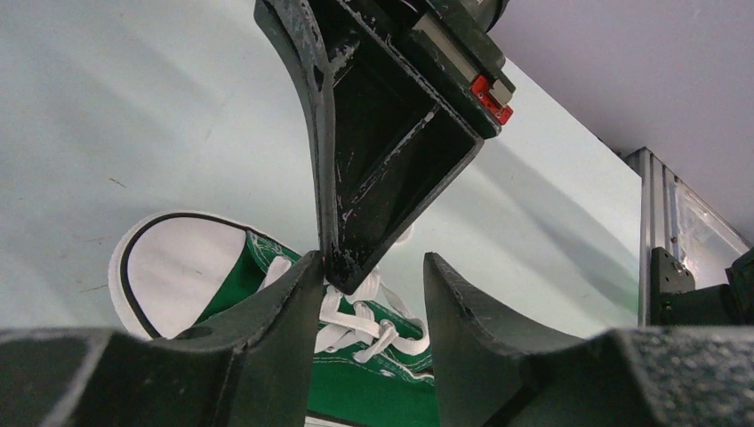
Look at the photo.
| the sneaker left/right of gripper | left |
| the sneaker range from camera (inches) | 7.9 |
